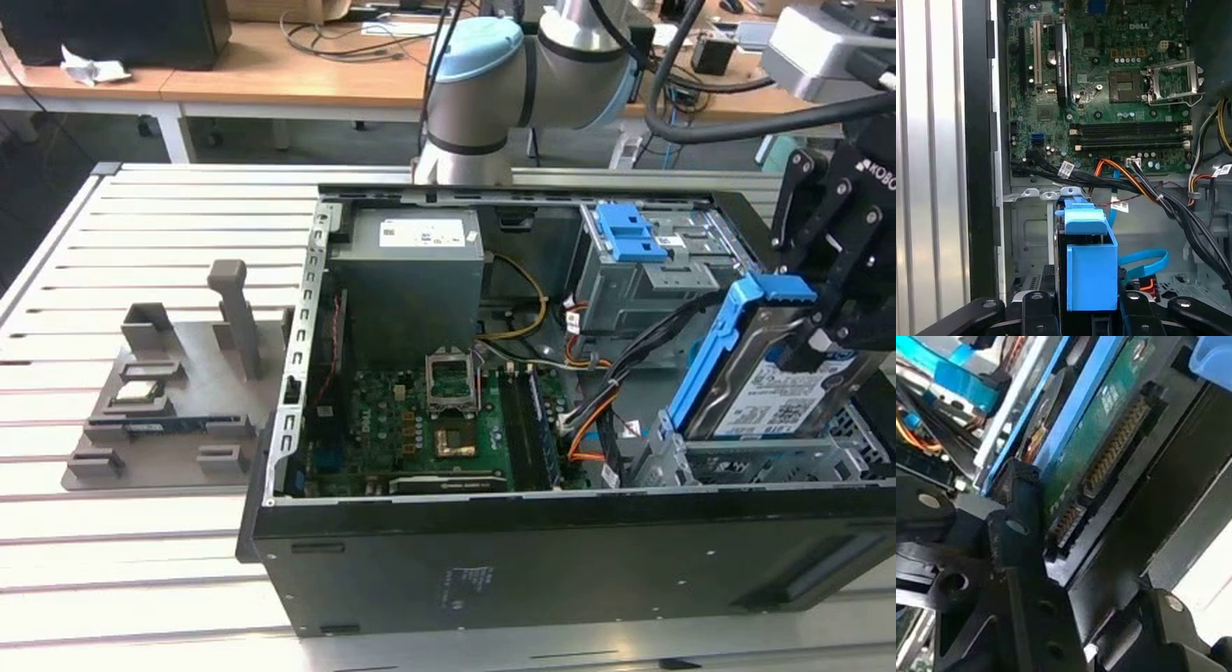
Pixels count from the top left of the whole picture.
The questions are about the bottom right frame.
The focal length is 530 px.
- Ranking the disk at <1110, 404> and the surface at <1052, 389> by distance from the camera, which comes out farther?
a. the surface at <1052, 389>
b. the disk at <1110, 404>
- a
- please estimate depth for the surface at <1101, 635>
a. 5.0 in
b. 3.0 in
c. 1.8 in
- a
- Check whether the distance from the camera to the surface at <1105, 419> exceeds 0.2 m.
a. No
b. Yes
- a
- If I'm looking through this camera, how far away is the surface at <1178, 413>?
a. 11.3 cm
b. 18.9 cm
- a
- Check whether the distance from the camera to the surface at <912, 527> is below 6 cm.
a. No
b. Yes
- a
